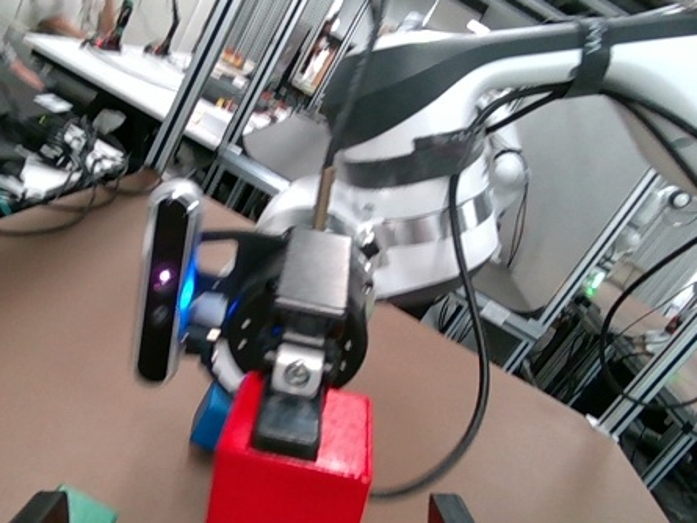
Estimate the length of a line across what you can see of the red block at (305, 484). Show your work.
Real size ≈ 7.6 cm
Endpoints: (216, 467), (366, 497)
Size in the image = √((366 - 216)² + (497 - 467)²) = 153 px
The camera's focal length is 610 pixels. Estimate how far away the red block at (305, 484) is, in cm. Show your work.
Distance from the camera = focal length × real size / size in the image = 610 × 7.6 / 153 = 30.3 cm
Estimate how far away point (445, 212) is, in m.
0.48
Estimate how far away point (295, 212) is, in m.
0.47
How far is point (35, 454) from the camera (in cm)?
52.5
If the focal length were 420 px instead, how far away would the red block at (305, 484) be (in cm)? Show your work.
Distance from the camera = focal length × real size / size in the image = 420 × 7.6 / 153 = 20.9 cm
